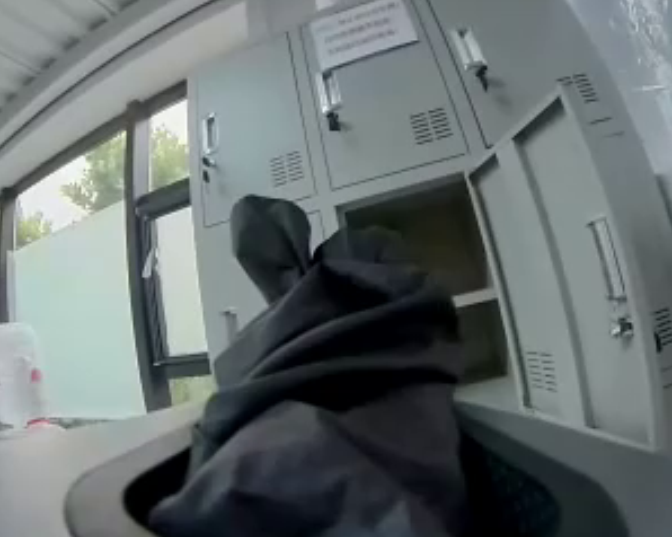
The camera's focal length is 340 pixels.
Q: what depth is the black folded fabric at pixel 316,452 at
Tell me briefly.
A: That's 0.07 m.
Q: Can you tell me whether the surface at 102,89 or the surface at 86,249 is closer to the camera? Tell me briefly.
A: Looks like the surface at 102,89.
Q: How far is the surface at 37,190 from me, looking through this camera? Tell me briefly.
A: Approximately 2.15 m.
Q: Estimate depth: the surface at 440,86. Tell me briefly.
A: Somewhere near 0.57 m.
